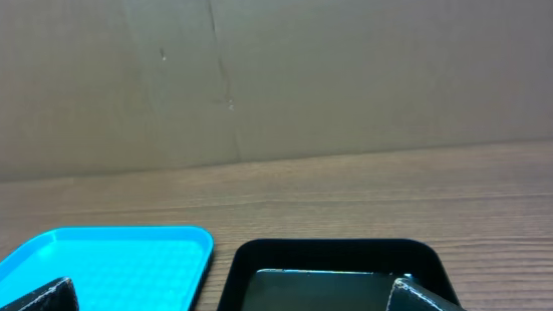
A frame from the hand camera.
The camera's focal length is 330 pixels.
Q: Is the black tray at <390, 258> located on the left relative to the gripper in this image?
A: no
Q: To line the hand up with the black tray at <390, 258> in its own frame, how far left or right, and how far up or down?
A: right 15.4 centimeters and down 13.2 centimeters
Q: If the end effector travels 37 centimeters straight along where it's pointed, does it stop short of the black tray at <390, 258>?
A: no
